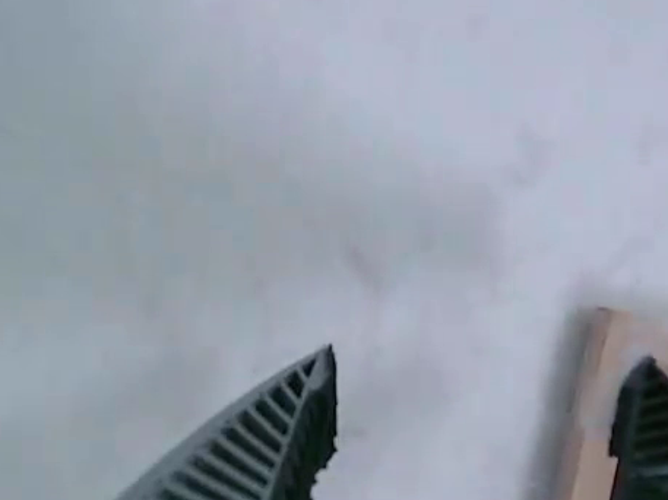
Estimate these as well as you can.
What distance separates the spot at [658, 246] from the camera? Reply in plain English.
The depth is 0.153 m.
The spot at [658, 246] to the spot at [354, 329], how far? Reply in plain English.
Estimated: 0.075 m.
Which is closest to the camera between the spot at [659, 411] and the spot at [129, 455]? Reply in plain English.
The spot at [659, 411] is closer to the camera.
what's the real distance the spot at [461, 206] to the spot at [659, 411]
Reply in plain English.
roughly 0.066 m
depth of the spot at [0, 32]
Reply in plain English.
That's 0.150 m.
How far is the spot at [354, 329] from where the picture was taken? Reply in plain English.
About 0.152 m.
